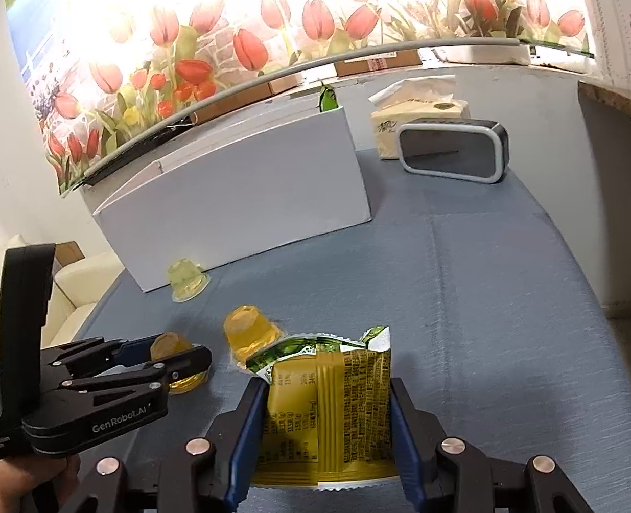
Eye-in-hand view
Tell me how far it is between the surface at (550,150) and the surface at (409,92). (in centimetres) It comes to 37.3 centimetres.
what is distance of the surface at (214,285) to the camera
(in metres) The surface at (214,285) sits about 0.305 metres away.
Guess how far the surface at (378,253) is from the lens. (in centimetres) It's 26.6 centimetres away.
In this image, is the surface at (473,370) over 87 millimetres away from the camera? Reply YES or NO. YES
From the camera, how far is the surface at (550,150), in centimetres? Its depth is about 50.1 centimetres.
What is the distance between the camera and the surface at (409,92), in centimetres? It's 39.2 centimetres away.
